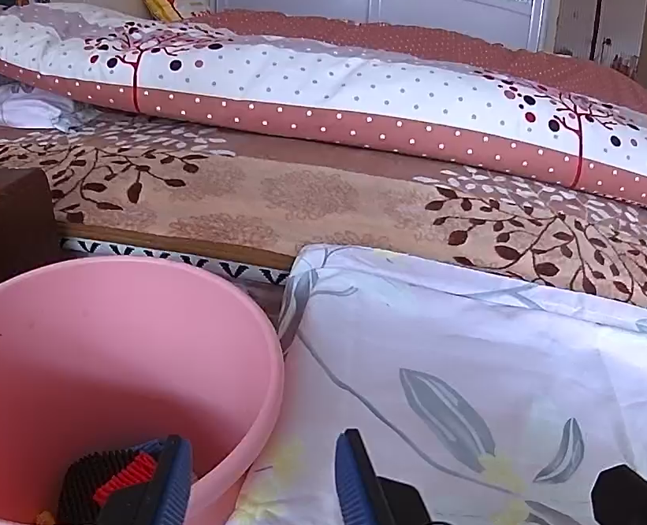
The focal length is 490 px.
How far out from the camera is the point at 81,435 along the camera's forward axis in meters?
0.353

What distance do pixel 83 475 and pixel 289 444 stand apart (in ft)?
0.699

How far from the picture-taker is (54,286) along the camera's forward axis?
31.4 centimetres

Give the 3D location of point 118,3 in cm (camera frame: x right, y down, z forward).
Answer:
(-63.2, -87.7, 133.0)

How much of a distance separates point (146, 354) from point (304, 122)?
0.387 metres

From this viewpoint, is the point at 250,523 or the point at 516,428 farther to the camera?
the point at 516,428

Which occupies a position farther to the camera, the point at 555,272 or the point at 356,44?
the point at 356,44

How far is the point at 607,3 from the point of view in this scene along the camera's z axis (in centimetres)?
274.5

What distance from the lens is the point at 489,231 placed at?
48.6 centimetres

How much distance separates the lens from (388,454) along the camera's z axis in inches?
9.90

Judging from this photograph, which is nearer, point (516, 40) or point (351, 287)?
point (351, 287)

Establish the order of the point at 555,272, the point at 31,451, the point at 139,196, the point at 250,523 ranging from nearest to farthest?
1. the point at 250,523
2. the point at 31,451
3. the point at 555,272
4. the point at 139,196

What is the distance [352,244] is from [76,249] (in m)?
0.293

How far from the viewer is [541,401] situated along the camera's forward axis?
0.987 feet

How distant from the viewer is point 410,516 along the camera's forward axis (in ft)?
0.270

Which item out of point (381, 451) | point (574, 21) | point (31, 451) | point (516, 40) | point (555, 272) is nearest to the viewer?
point (381, 451)

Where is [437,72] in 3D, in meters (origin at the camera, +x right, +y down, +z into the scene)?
(0.160, -0.261, 0.616)

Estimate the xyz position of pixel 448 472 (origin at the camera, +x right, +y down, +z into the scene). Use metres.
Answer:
(0.072, 0.114, 0.245)

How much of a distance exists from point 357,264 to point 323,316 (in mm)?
71

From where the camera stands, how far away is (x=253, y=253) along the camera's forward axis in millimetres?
441

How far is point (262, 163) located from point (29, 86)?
0.499 metres

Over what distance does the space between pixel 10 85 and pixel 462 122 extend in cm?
75.8

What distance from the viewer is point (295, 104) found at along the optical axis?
2.013 feet
